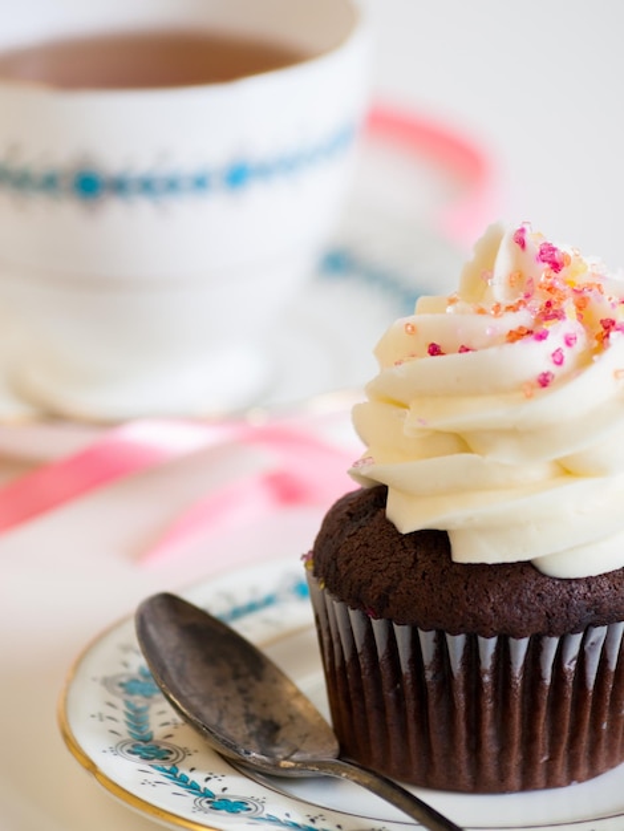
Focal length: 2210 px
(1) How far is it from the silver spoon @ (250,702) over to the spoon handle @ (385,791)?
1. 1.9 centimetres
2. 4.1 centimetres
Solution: 2.
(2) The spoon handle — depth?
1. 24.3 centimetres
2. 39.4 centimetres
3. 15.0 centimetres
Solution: 2.
